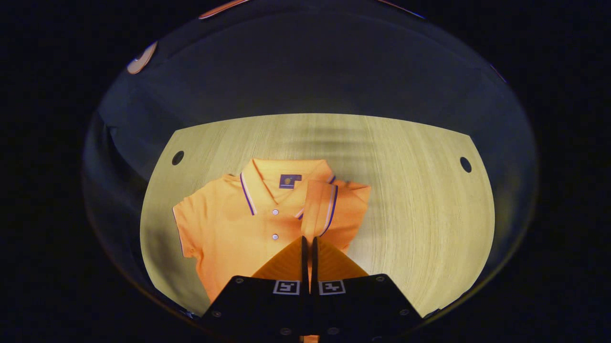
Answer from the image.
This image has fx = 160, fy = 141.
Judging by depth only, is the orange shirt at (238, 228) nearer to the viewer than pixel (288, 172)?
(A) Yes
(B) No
(A) Yes
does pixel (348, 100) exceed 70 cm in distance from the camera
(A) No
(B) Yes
(A) No
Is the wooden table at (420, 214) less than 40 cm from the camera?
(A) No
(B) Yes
(B) Yes
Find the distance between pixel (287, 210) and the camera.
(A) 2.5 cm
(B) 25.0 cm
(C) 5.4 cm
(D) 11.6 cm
(B) 25.0 cm
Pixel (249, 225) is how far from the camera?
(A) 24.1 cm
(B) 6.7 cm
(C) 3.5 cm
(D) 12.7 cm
(A) 24.1 cm
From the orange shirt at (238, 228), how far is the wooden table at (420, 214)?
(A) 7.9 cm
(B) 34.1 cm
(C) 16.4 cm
(B) 34.1 cm
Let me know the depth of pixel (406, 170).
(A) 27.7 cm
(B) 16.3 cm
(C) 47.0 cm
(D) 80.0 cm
(A) 27.7 cm
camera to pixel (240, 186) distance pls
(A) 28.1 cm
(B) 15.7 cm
(A) 28.1 cm
